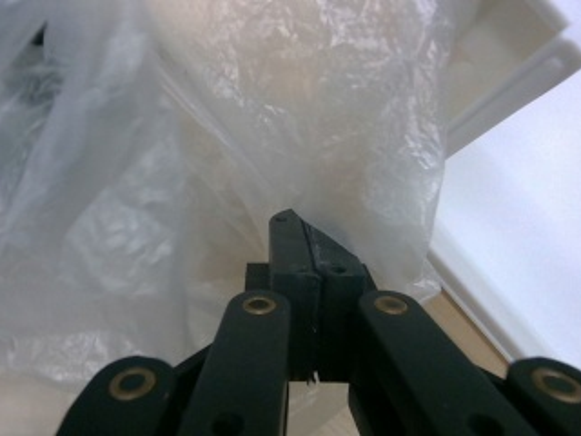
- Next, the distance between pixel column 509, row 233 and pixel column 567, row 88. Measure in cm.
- 6.6 cm
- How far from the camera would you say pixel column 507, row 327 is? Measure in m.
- 0.144 m
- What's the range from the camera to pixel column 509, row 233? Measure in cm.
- 14.9 cm
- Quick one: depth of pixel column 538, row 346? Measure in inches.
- 5.7 in
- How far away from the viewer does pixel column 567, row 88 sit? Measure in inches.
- 6.4 in
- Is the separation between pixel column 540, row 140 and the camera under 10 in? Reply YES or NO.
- YES
